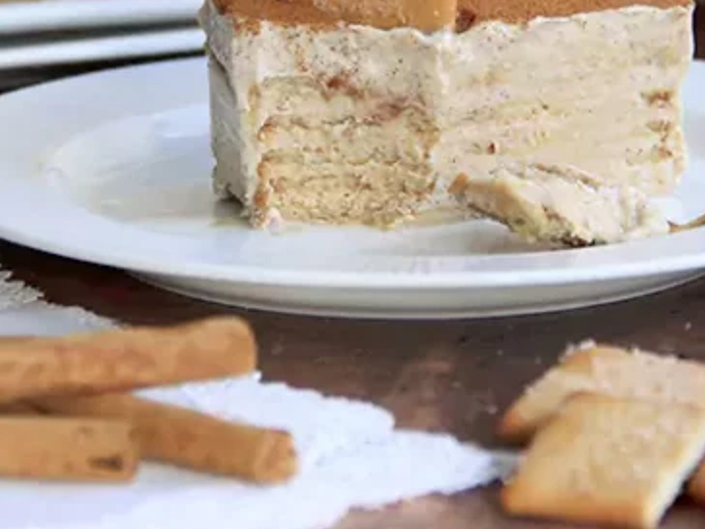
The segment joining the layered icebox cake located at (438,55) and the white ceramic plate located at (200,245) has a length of 7 centimetres.
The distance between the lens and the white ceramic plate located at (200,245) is 67 centimetres.
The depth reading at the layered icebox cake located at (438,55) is 70 centimetres.
